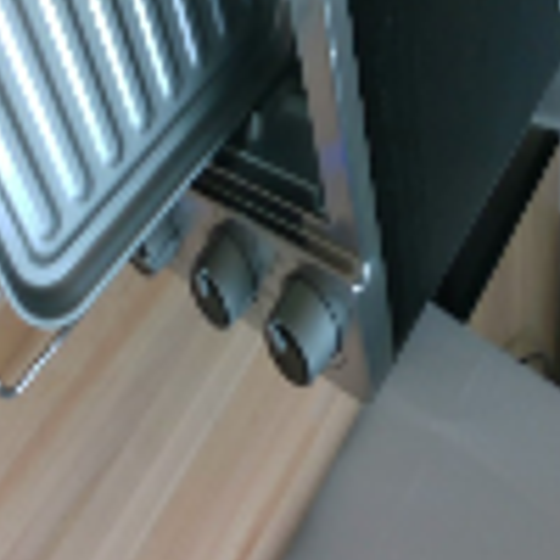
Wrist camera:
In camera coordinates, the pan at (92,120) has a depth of 338mm.
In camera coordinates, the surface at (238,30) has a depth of 381mm.
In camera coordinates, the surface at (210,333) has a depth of 563mm.
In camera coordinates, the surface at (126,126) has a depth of 351mm.
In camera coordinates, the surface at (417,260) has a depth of 370mm.
